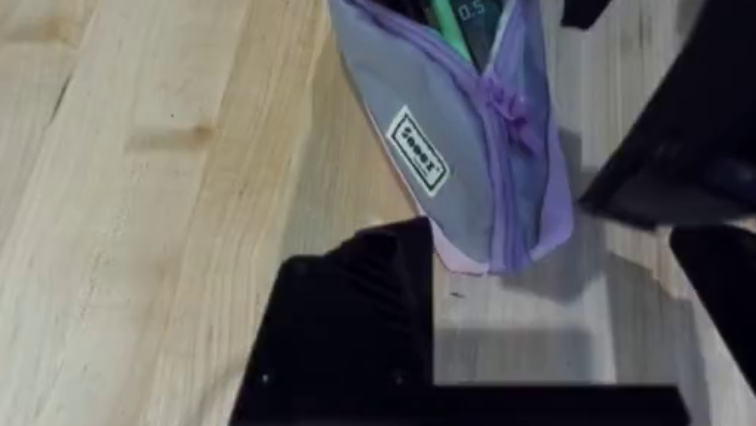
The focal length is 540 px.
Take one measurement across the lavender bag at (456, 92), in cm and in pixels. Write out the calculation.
Real span: about 9.1 cm
Edges: (360, 101), (549, 85)
Apparent span = sqrt((549 - 360)^2 + (101 - 85)^2) = 190 px
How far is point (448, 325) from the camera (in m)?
0.270
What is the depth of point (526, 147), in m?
0.237
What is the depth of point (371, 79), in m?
0.251
